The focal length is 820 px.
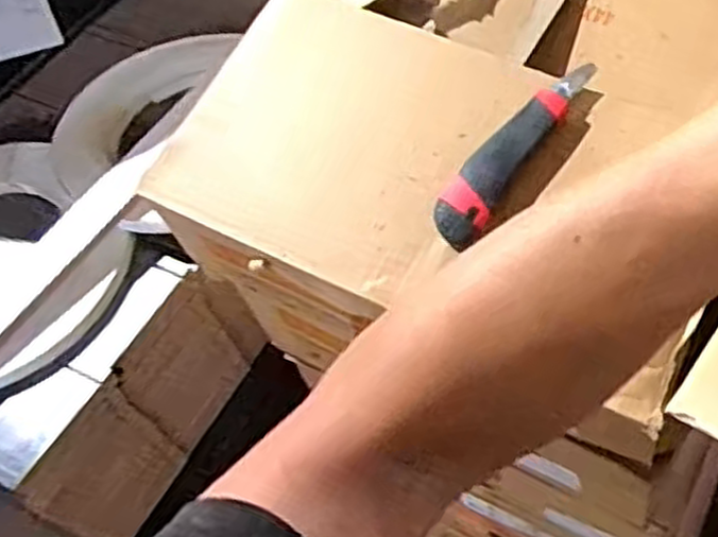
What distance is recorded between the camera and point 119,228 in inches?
37.82

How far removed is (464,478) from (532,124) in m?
0.354

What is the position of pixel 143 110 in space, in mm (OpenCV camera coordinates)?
(-274, -211, 1116)

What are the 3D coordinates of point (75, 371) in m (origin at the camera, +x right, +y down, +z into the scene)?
(-0.284, 0.100, 0.940)

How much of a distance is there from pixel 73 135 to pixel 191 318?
323mm

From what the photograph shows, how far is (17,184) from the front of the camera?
108.4 cm

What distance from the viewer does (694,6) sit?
70.9 centimetres

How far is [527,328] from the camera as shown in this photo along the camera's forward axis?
300 mm

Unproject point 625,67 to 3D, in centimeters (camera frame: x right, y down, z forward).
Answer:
(24.7, -18.7, 71.6)

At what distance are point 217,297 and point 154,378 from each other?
0.105m

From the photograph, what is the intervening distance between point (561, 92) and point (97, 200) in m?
0.562

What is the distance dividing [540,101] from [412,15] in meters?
0.184

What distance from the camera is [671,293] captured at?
293 mm

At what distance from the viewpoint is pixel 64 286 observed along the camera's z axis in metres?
0.942

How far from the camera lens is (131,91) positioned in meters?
1.106

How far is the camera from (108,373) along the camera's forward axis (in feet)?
3.087

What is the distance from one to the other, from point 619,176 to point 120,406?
2.501 ft

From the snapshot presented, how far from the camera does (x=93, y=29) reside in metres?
1.196
